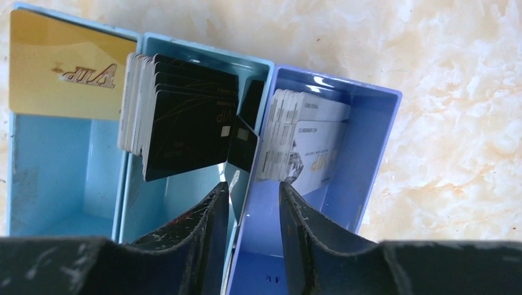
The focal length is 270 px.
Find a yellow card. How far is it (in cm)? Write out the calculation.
Position in the image: (68, 58)
Edges: (67, 116), (73, 25)
Apparent size = sqrt((73 - 67)^2 + (116 - 25)^2) = 91 px
Real size ≈ 5.2 cm
Distance from the camera = focal length * real size / apparent size = 270 * 5.2 / 91 = 15.4 cm
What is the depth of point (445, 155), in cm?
22.8
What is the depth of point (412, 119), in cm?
22.2
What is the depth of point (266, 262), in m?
0.24
